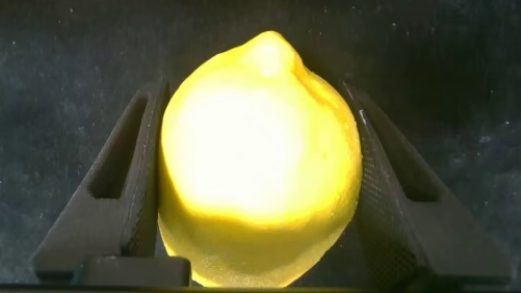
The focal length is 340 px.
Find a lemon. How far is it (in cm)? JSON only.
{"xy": [261, 153], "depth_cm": 8.9}
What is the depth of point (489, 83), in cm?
12.6
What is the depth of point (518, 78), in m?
0.125
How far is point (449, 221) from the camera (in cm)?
8.1
